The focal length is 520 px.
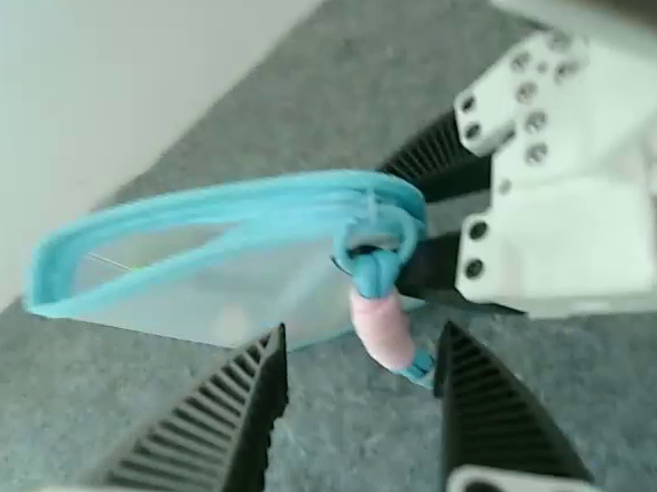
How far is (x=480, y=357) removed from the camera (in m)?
0.111

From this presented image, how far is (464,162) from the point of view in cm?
16.7

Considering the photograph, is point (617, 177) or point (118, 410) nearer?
point (617, 177)

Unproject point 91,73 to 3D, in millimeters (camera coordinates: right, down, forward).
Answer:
(-201, -146, 444)

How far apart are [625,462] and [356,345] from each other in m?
0.159

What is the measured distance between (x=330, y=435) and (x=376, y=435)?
0.096ft

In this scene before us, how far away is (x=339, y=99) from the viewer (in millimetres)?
465

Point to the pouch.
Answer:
(219, 258)

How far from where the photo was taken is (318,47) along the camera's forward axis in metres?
0.517

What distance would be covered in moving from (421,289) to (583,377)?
15.9 centimetres

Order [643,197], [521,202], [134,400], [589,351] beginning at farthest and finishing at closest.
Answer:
[134,400] > [589,351] > [521,202] > [643,197]

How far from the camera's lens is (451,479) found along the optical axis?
7.6 cm

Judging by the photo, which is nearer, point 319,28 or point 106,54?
point 106,54

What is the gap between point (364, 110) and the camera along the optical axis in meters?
0.447

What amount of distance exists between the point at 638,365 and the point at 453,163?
0.180m

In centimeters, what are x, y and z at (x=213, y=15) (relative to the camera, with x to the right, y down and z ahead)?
(-10.7, -21.5, 48.8)

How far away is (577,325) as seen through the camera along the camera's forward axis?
29.1cm

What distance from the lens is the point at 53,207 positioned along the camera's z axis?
48.0cm
